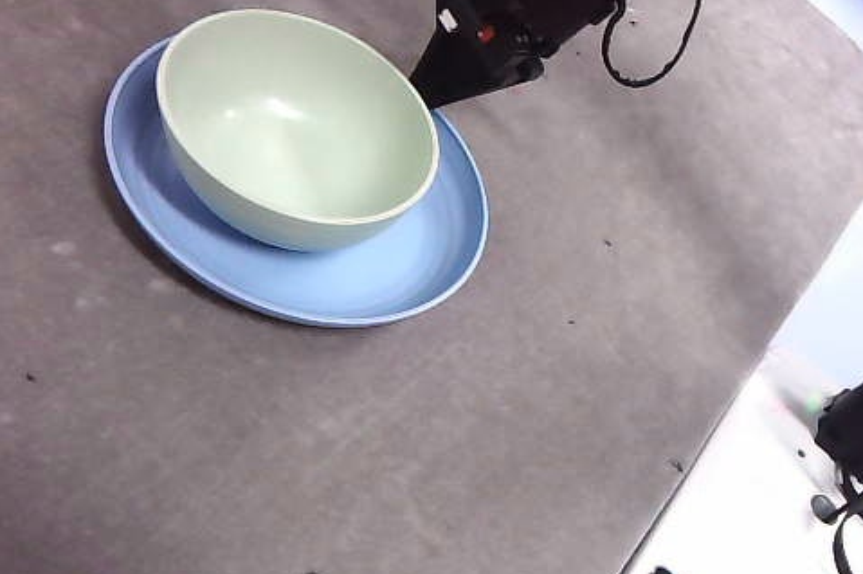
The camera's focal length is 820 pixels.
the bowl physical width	13.5 cm
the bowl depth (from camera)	46.9 cm
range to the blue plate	45.1 cm
